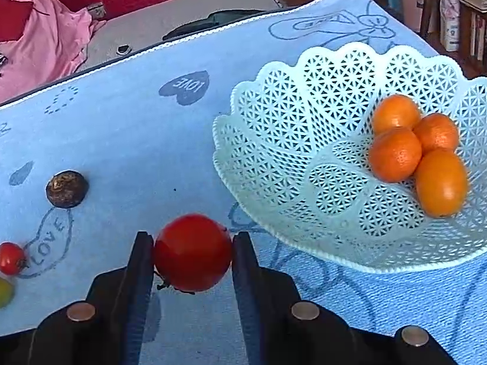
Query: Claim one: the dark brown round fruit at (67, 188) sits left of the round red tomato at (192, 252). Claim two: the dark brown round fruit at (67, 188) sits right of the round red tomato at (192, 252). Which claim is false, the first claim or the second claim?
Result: The second claim
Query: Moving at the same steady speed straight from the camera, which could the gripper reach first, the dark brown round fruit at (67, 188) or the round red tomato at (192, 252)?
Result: The round red tomato
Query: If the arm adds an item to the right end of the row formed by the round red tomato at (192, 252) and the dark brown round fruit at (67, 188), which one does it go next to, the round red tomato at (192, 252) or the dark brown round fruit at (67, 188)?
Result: The round red tomato
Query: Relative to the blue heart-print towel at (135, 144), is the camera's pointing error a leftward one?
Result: No
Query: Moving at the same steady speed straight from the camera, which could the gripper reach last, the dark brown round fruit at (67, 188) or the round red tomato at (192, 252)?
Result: The dark brown round fruit
